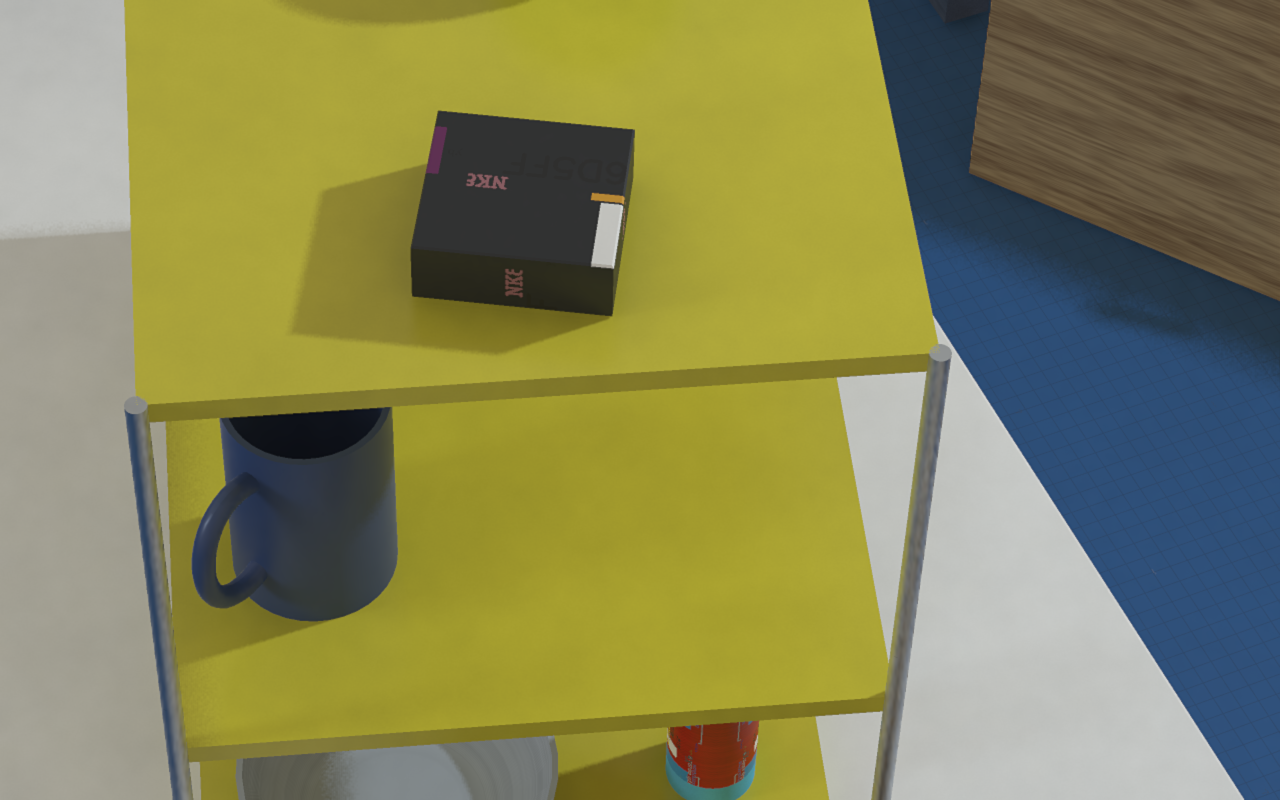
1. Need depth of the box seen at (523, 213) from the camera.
144cm
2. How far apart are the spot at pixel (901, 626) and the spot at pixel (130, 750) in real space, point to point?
48cm
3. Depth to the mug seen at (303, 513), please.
158cm
